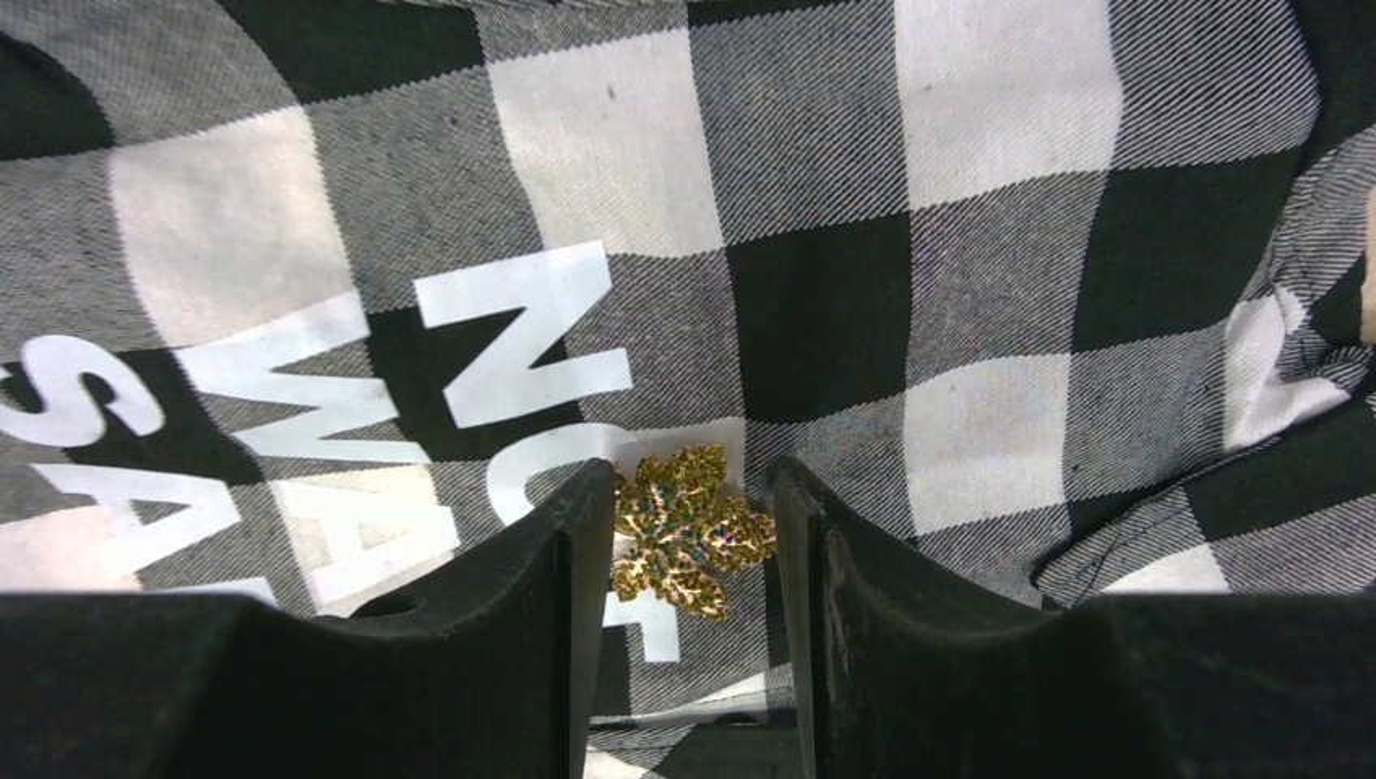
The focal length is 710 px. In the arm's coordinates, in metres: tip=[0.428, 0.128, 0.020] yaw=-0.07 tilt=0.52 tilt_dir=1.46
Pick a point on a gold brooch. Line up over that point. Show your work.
Gold brooch: pixel (700, 534)
Spot straight below the gripper: (693, 471)
Error right in the picture ≈ 0.001 m
Error up in the picture ≈ -0.017 m
Picture right, in the arm's axes = (cos(yaw), sin(yaw)) = (cos(-0.07), sin(-0.07)) = (0.998, -0.070)
Picture up, in the arm's axes = (-sin(yaw), cos(yaw)) = (0.070, 0.998)
Move = error right * picture right + error up * picture up = 0.001 * (0.998, -0.070) + (-0.017) * (0.070, 0.998) = (0.000, -0.017) m
New position = tip + move = (0.428, 0.128) + (0.000, -0.017) = (0.428, 0.111) m
Distance to move = sqrt(0.000^2 + (-0.017)^2) = 0.017 m
Lined up already (within 0.02 m)? 0.017 < 0.02, so yes
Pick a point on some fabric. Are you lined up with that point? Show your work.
Fabric: pixel (933, 244)
Spot straight below the gripper: (693, 471)
Error right in the picture ≈ 0.045 m
Error up in the picture ≈ 0.047 m
Picture right, in the arm's axes = (cos(yaw), sin(yaw)) = (cos(-0.07), sin(-0.07)) = (0.998, -0.070)
Picture up, in the arm's axes = (-sin(yaw), cos(yaw)) = (0.070, 0.998)
Move = error right * picture right + error up * picture up = 0.045 * (0.998, -0.070) + 0.047 * (0.070, 0.998) = (0.048, 0.044) m
New position = tip + move = (0.428, 0.128) + (0.048, 0.044) = (0.476, 0.172) m
Distance to move = sqrt(0.048^2 + 0.044^2) = 0.065 m
Lined up (within 0.02 m)? 0.065 >= 0.02, so no
